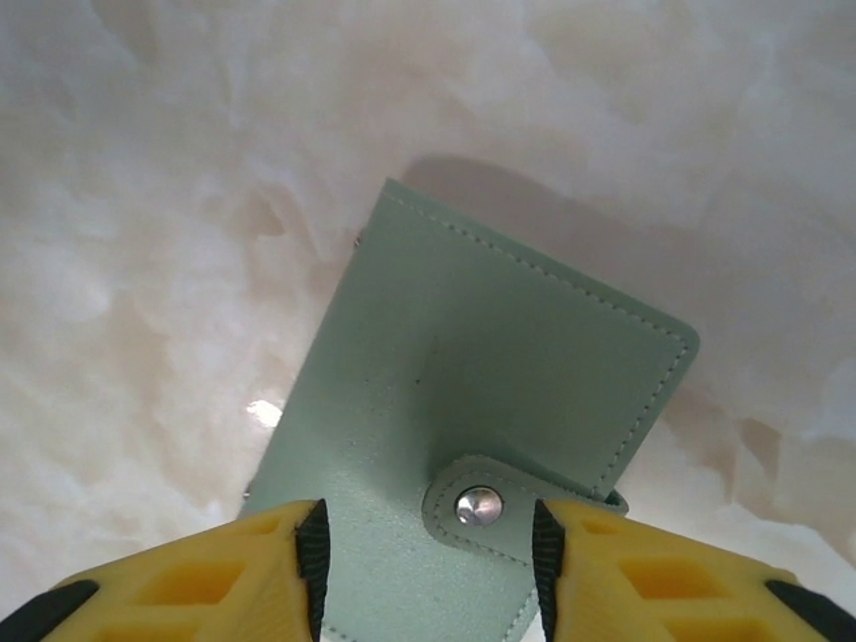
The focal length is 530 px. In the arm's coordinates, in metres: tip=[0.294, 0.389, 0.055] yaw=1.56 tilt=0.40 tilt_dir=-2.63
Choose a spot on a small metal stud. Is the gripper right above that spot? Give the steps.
Small metal stud: at (479, 502)
Where the gripper would land: (449, 484)
Error right in the picture ~ 0.007 m
Error up in the picture ~ -0.003 m
Picture right, in the arm's axes = (cos(yaw), sin(yaw)) = (cos(1.56), sin(1.56)) = (0.011, 1.000)
Picture up, in the arm's axes = (-sin(yaw), cos(yaw)) = (-1.000, 0.011)
Move = error right * picture right + error up * picture up = 0.007 * (0.011, 1.000) + (-0.003) * (-1.000, 0.011) = (0.003, 0.007) m
Goal = tip + move = (0.294, 0.389) + (0.003, 0.007) = (0.297, 0.396) m
Distance to move = sqrt(0.003**2 + 0.007**2) = 0.008 m
Lined up (within 0.02 m)? 0.008 < 0.02, so yes
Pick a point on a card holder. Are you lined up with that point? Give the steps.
Card holder: at (474, 360)
Where the gripper would land: (449, 484)
Error right in the picture ~ 0.005 m
Error up in the picture ~ 0.026 m
Picture right, in the arm's axes = (cos(yaw), sin(yaw)) = (cos(1.56), sin(1.56)) = (0.011, 1.000)
Picture up, in the arm's axes = (-sin(yaw), cos(yaw)) = (-1.000, 0.011)
Move = error right * picture right + error up * picture up = 0.005 * (0.011, 1.000) + 0.026 * (-1.000, 0.011) = (-0.026, 0.005) m
Goal = tip + move = (0.294, 0.389) + (-0.026, 0.005) = (0.268, 0.394) m
Distance to move = sqrt((-0.026)**2 + 0.005**2) = 0.026 m
Lined up (within 0.02 m)? 0.026 >= 0.02, so no
